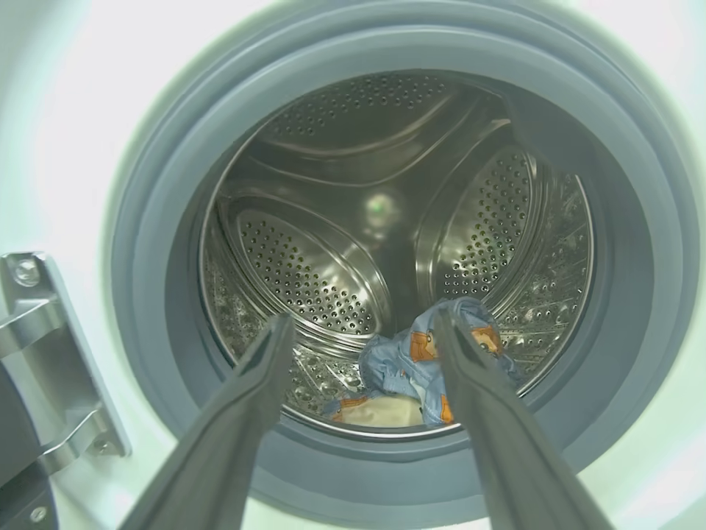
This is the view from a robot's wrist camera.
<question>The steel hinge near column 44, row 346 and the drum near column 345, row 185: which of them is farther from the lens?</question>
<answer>the drum</answer>
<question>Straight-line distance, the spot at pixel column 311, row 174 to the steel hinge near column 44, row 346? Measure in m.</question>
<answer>approx. 0.346 metres</answer>
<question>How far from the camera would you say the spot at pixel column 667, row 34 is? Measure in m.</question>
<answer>approx. 0.143 metres</answer>
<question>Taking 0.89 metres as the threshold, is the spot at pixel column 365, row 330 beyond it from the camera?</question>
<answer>no</answer>
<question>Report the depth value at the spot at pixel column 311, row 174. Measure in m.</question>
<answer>approx. 0.483 metres</answer>
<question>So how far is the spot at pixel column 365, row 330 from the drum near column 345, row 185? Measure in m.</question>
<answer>approx. 0.239 metres</answer>
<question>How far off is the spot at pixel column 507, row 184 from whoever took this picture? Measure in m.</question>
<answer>approx. 0.505 metres</answer>
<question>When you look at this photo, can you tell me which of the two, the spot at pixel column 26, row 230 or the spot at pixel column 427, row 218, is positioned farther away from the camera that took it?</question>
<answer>the spot at pixel column 427, row 218</answer>
